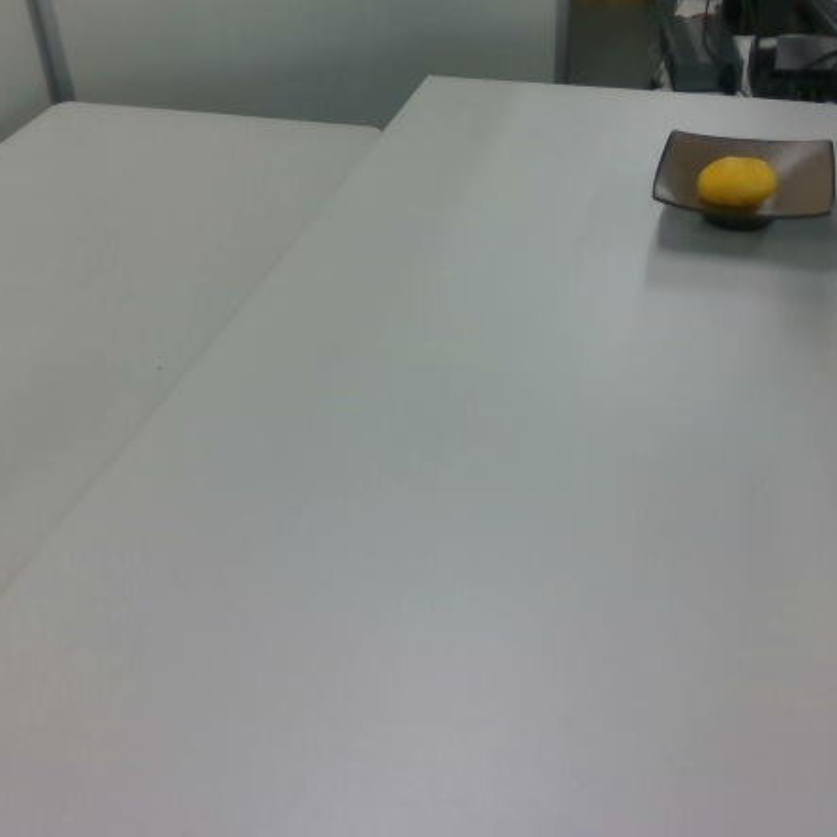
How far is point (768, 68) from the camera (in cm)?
119.5
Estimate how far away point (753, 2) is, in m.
1.167
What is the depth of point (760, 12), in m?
1.138
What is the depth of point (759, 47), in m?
1.183
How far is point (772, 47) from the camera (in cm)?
117.4
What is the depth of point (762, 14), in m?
1.138
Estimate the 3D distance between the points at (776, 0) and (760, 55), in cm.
5.9
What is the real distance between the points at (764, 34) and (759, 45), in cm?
3.3
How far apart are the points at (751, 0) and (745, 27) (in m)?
0.099
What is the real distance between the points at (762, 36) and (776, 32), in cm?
1.3
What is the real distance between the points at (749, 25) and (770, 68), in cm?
9.4
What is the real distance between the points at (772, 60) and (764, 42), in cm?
2.3
